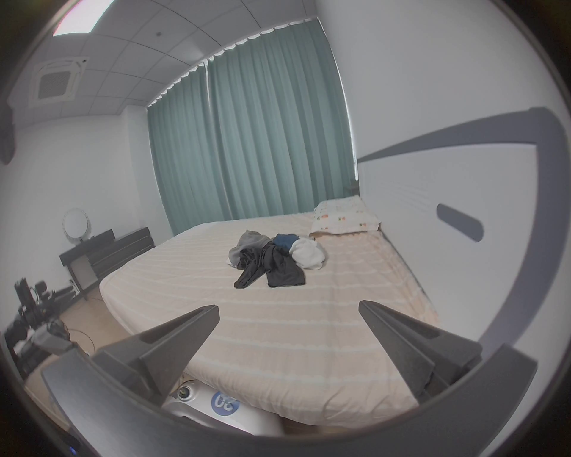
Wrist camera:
Operator: Camera distance of the spot at <277, 149>? Tell me briefly.
Robot: 162 centimetres.
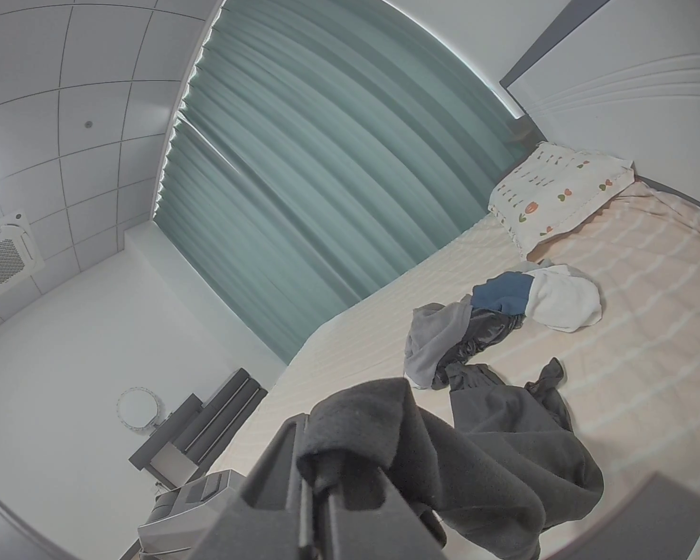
Operator: Camera distance of the spot at <462, 399>? Tell me briefly.
Robot: 44 centimetres.
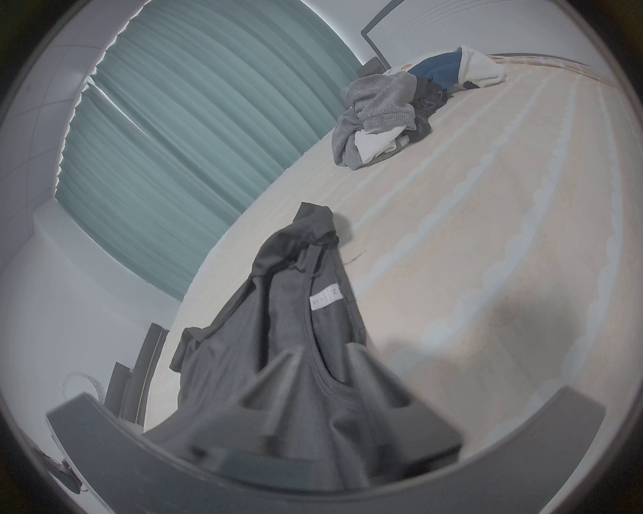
Operator: Camera distance of the spot at <366, 336>? Tell me briefly.
Robot: 12 centimetres.
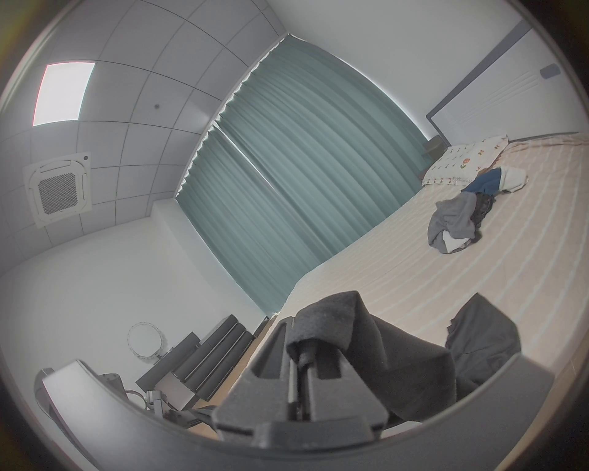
Operator: Camera distance of the spot at <306, 105>? Tell me briefly.
Robot: 149 centimetres.
